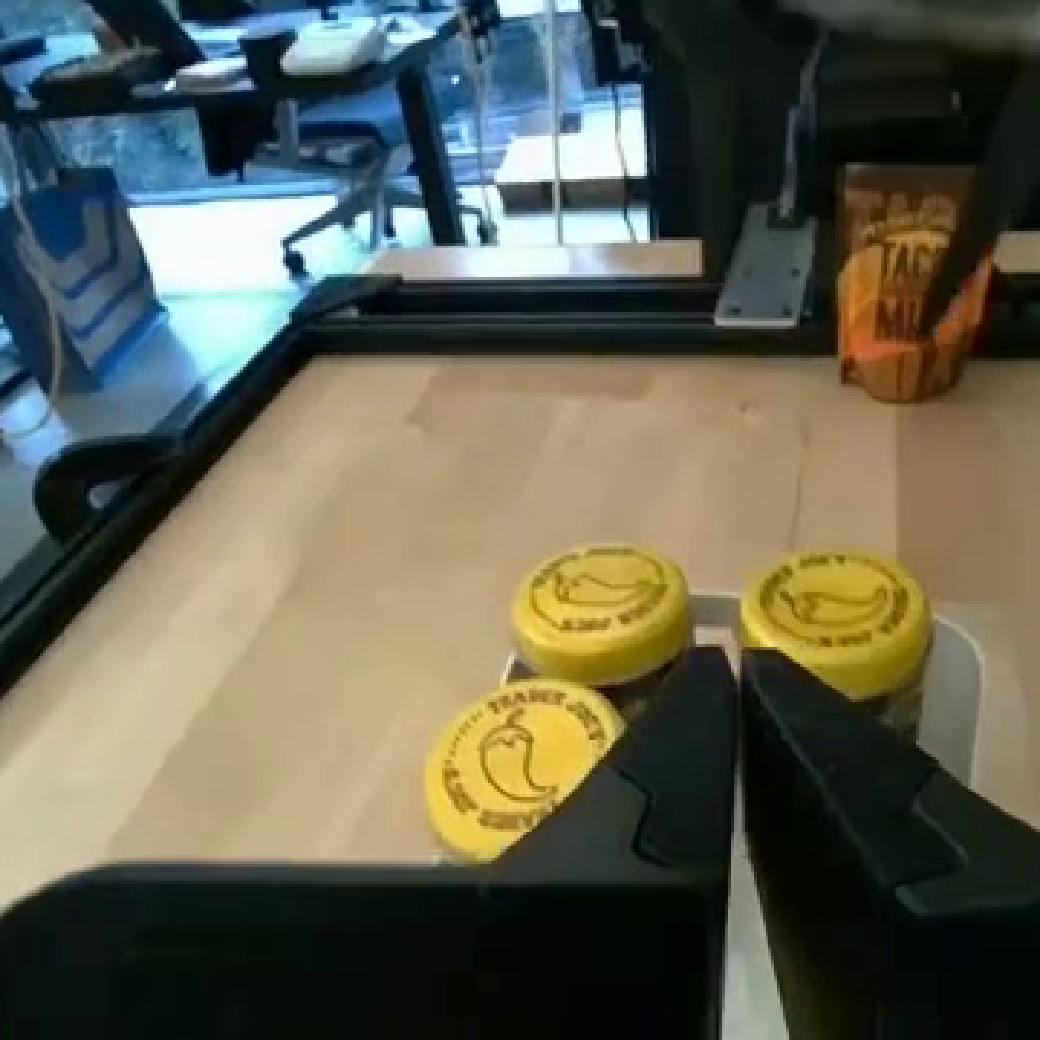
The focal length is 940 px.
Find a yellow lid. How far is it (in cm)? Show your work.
Position in the image: (530, 738)
Edge pixels: (436, 831), (581, 686)
Apparent size = sqrt((581 - 436)**2 + (831 - 686)**2) = 205 px
True size ~ 4.6 cm
Depth = focal length * true size / apparent size = 940 * 4.6 / 205 = 21.1 cm
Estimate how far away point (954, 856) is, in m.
0.06
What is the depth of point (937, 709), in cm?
28.0
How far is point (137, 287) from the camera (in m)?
2.78
